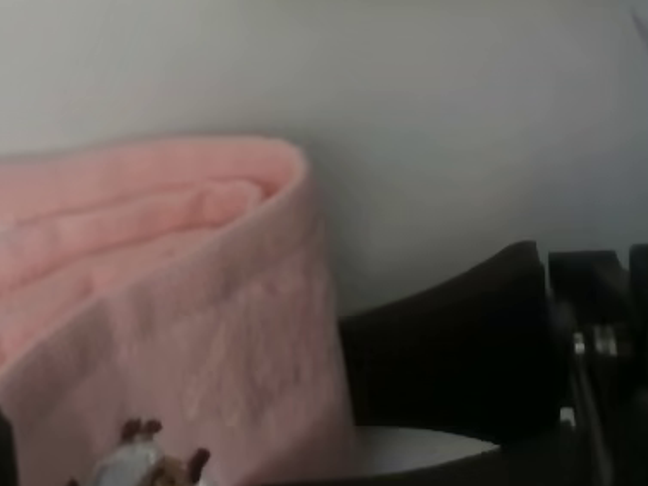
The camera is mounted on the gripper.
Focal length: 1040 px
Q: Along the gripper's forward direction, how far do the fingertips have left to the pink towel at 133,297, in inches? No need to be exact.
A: Roughly 2 in ahead of the tips.
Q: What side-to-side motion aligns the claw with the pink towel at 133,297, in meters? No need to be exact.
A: Close to 0.03 m left.
